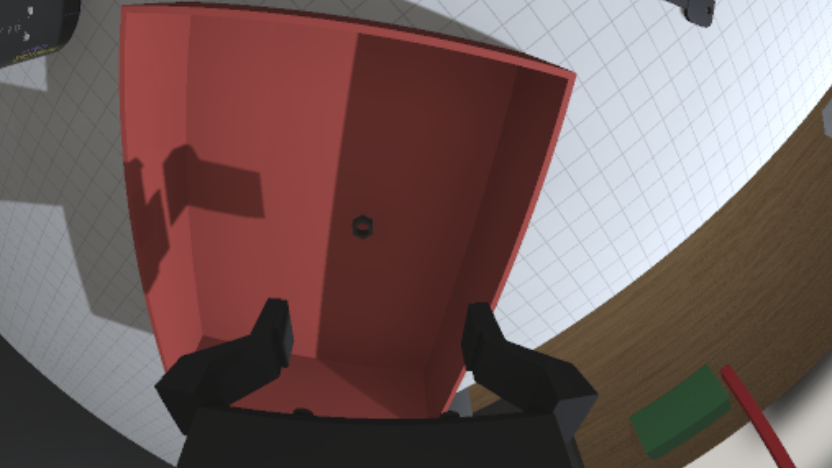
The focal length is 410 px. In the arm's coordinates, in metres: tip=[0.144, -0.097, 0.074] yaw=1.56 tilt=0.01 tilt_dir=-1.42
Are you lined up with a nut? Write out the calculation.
Nut: at (363, 232)
Going straight down, the gripper lands at: (380, 228)
Error right in the image ≈ -0.008 m
Error up in the image ≈ -0.001 m
Image right, in the arm's axes = (cos(yaw), sin(yaw)) = (cos(1.56), sin(1.56)) = (0.011, 1.000)
Image up, in the arm's axes = (-sin(yaw), cos(yaw)) = (-1.000, 0.011)
Move = error right * image right + error up * image up = -0.008 * (0.011, 1.000) + (-0.001) * (-1.000, 0.011) = (0.001, -0.008) m
Goal = tip + move = (0.144, -0.097) + (0.001, -0.008) = (0.145, -0.105) m
Distance to move = sqrt(0.001^2 + (-0.008)^2) = 0.008 m
Lined up (within 0.02 m)? 0.008 < 0.02, so yes
